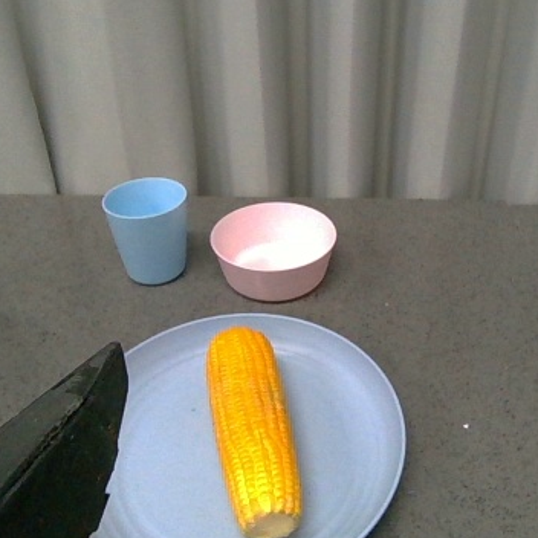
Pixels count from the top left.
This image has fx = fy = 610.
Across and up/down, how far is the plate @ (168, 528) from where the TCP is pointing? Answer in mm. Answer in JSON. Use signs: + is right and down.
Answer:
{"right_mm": -96, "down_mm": 271}
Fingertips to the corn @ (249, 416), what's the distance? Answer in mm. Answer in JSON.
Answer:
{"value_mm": 305}
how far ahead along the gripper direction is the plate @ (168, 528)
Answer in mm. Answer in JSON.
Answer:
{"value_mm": 145}
